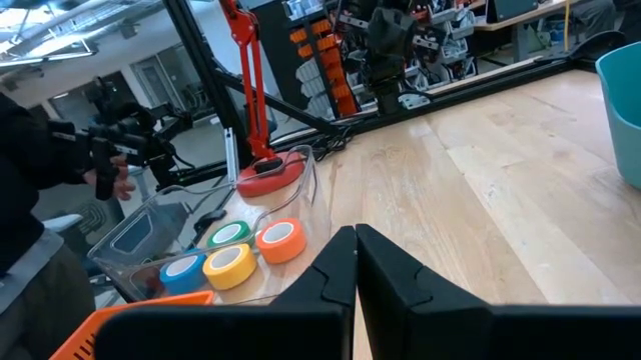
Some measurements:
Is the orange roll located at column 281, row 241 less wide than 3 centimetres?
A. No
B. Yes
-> A. No
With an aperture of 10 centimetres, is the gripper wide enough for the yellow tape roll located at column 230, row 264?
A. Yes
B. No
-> A. Yes
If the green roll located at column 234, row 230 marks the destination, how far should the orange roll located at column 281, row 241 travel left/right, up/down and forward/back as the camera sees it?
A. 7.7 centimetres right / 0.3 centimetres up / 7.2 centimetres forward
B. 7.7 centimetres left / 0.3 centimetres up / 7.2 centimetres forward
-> B. 7.7 centimetres left / 0.3 centimetres up / 7.2 centimetres forward
